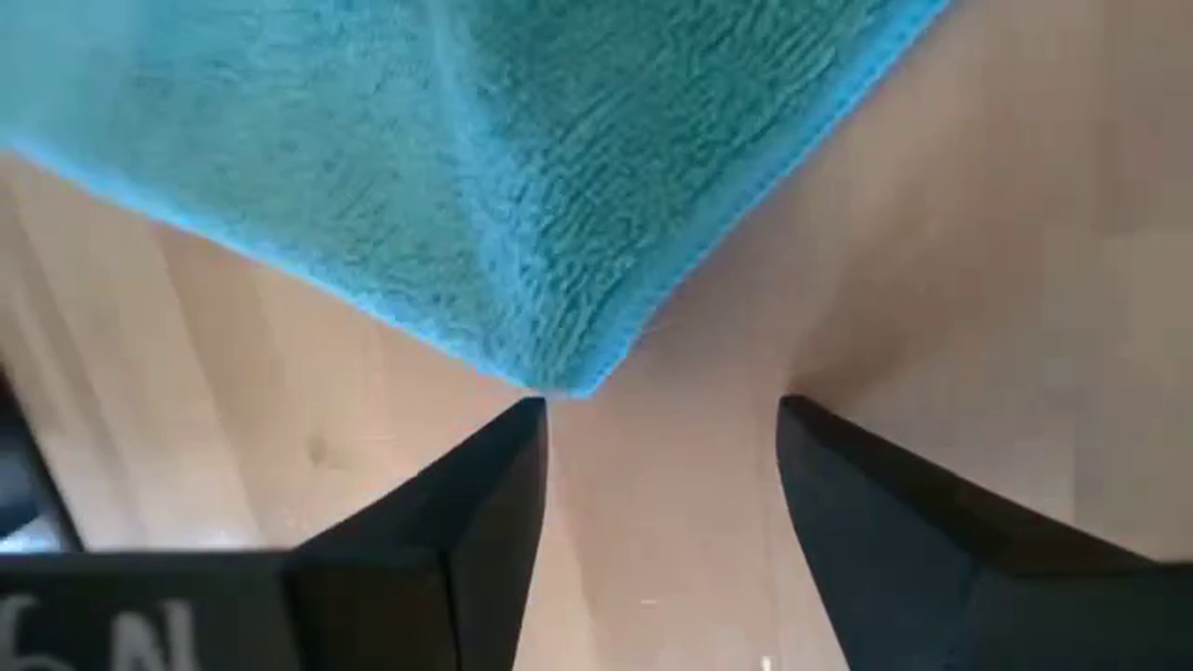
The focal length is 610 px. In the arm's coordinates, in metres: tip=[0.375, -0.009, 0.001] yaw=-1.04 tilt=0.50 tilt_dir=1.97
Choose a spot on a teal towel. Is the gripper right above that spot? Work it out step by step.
Teal towel: pixel (487, 159)
Spot straight below the gripper: (674, 417)
Error right in the picture ≈ -0.037 m
Error up in the picture ≈ 0.048 m
Picture right, in the arm's axes = (cos(yaw), sin(yaw)) = (cos(-1.04), sin(-1.04)) = (0.506, -0.862)
Picture up, in the arm's axes = (-sin(yaw), cos(yaw)) = (0.862, 0.506)
Move = error right × picture right + error up × picture up = -0.037 × (0.506, -0.862) + 0.048 × (0.862, 0.506) = (0.023, 0.056) m
Goal = tip + move = (0.375, -0.009) + (0.023, 0.056) = (0.398, 0.047) m
Length of the move = √(0.023² + 0.056²) = 0.061 m
Lined up (within 0.02 m)? 0.061 ≥ 0.02, so no
